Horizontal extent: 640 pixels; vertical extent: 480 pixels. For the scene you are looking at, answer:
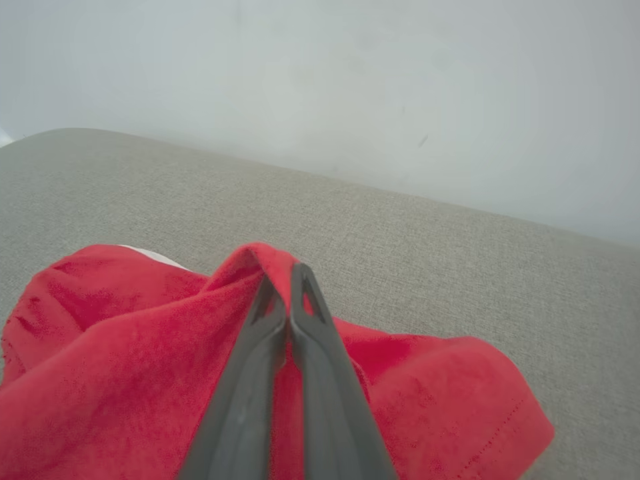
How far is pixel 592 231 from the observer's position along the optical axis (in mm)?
428

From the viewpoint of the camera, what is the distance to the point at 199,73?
20.74 inches

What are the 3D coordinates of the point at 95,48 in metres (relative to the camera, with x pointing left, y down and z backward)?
(0.399, -0.343, -0.575)

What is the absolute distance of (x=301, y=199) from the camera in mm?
330

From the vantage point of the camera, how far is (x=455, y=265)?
252mm

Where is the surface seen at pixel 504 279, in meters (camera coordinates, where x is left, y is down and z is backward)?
(-0.133, 0.028, -0.241)

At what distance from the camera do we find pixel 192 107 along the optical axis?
0.564 metres

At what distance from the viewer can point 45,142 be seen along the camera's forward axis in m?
0.462

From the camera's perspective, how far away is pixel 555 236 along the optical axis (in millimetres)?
288

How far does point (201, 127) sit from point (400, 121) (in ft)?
1.126

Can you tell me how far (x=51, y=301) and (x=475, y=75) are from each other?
45.0cm

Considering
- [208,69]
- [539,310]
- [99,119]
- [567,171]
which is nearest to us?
[539,310]

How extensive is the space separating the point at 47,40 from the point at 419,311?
2.699 feet

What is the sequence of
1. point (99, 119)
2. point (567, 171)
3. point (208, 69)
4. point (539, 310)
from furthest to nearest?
point (99, 119), point (208, 69), point (567, 171), point (539, 310)

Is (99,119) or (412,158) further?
(99,119)

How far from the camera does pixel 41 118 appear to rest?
0.738 metres

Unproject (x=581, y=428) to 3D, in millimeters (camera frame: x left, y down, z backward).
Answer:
(-130, 93, -158)

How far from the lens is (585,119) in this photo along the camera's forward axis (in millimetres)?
372

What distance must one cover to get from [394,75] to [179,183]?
0.952 ft

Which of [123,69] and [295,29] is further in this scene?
[123,69]

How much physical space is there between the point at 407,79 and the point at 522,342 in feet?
1.120

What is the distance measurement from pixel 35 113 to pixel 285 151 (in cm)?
65.6

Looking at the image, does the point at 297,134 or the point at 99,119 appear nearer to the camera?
the point at 297,134
